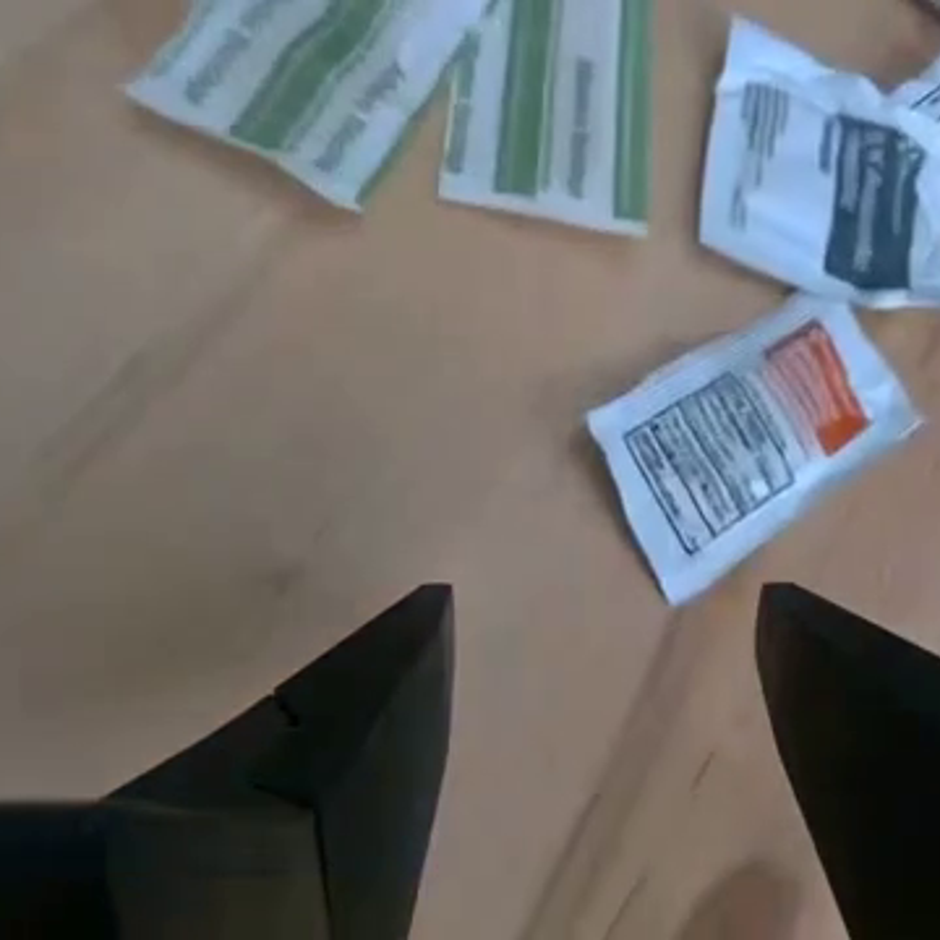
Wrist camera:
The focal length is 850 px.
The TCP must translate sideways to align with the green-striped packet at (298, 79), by 4.6 centimetres to the left.
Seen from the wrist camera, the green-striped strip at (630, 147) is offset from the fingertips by 0.5 centimetres to the right.
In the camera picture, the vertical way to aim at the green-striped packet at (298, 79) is up.
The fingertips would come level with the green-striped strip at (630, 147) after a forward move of 5.9 centimetres.
